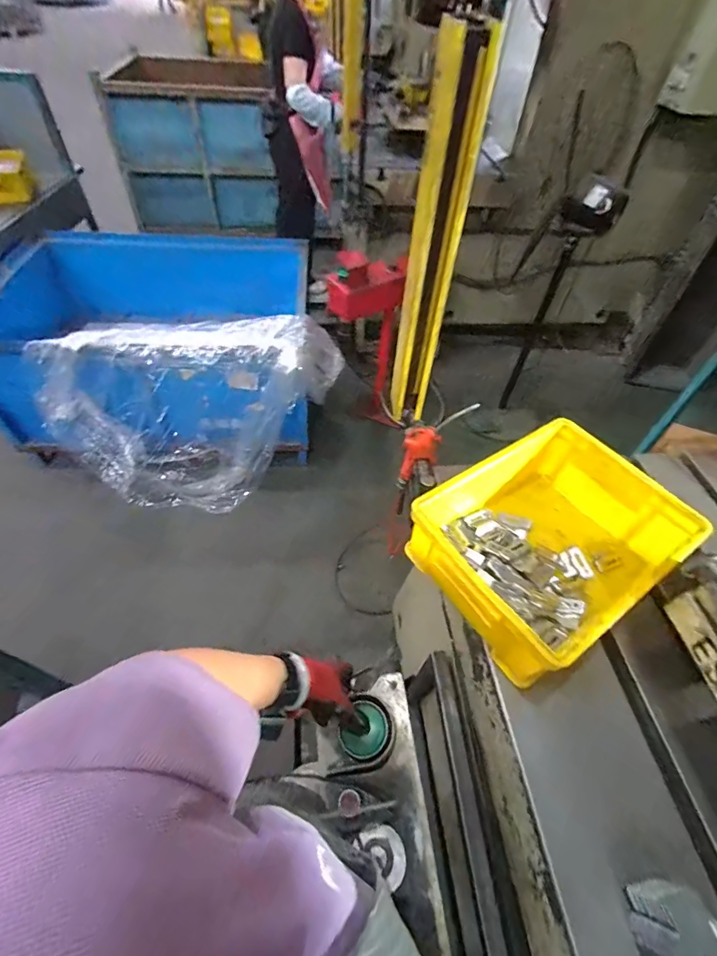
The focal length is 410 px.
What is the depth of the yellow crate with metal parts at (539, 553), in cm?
62.2
